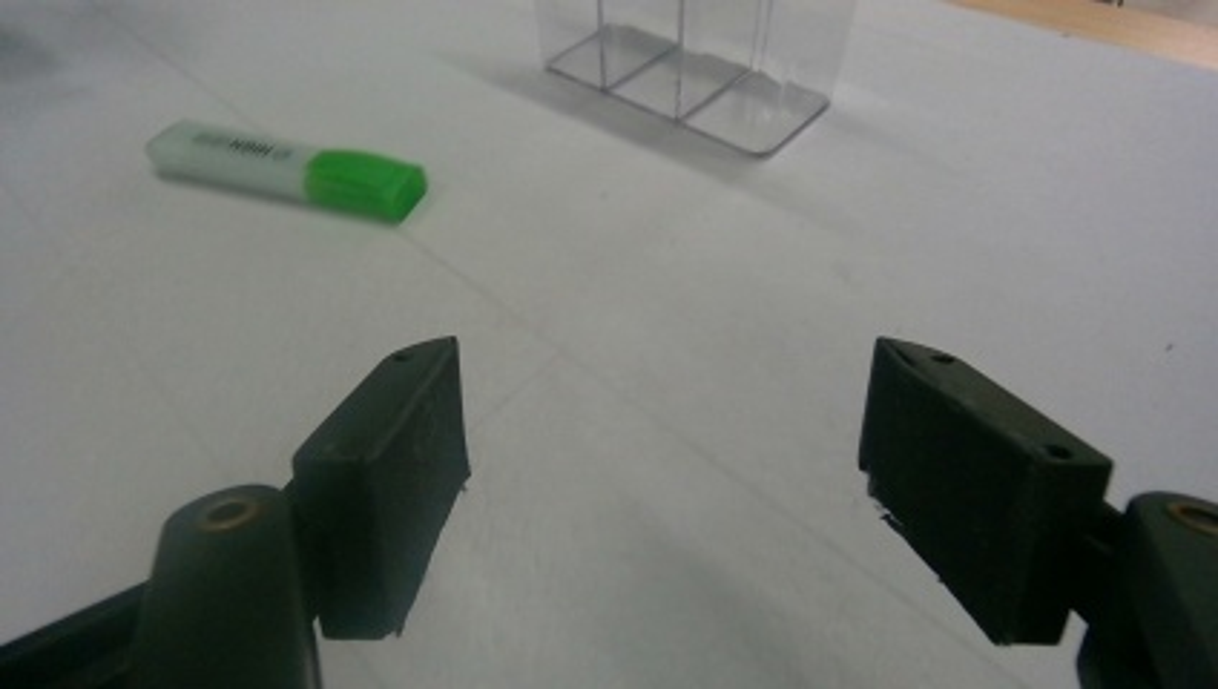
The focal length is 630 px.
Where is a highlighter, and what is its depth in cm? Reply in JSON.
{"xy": [357, 182], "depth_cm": 23.0}
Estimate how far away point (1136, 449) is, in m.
0.167
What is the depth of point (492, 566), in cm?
15.4
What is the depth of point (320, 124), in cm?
28.1
